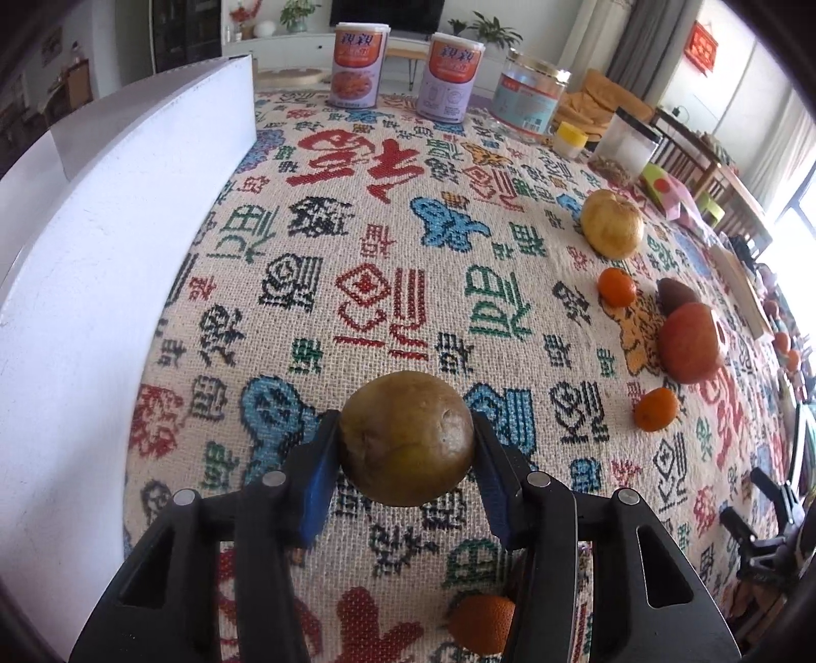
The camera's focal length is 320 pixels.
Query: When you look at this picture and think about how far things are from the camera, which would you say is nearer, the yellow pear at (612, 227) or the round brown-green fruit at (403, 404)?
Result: the round brown-green fruit
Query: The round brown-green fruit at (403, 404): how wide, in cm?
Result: about 4.4 centimeters
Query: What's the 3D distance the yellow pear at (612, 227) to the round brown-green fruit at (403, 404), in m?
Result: about 0.241 meters
